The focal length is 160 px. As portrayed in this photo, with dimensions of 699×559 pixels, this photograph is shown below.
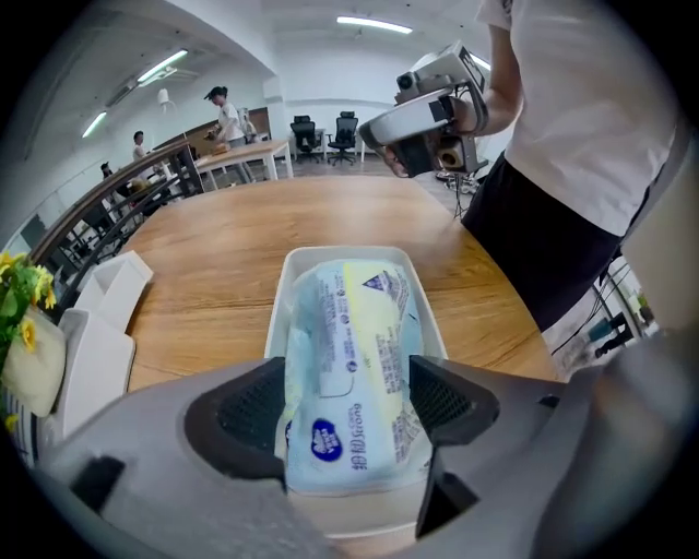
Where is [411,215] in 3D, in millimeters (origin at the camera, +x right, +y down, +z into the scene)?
(143, -144, 349)

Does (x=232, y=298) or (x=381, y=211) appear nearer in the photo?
(x=232, y=298)

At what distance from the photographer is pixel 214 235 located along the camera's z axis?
0.878 feet

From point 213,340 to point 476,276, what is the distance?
1.265ft

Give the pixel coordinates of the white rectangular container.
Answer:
(277, 297)

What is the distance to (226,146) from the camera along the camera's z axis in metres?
1.253

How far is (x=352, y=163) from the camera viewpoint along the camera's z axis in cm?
306.7

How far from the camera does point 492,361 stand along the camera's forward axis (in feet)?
0.491

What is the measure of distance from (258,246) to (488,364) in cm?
36.7

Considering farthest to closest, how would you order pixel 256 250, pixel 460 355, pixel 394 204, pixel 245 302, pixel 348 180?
pixel 348 180, pixel 394 204, pixel 256 250, pixel 245 302, pixel 460 355

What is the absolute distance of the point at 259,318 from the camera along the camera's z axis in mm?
174

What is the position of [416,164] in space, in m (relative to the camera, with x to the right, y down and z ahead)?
(0.076, -0.128, 0.155)

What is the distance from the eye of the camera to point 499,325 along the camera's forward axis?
18.0 centimetres

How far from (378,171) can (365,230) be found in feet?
10.252

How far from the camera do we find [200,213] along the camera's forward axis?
0.330 metres

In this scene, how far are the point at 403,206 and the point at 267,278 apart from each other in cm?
34.1

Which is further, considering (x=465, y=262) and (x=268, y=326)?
(x=465, y=262)

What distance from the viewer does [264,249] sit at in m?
0.246
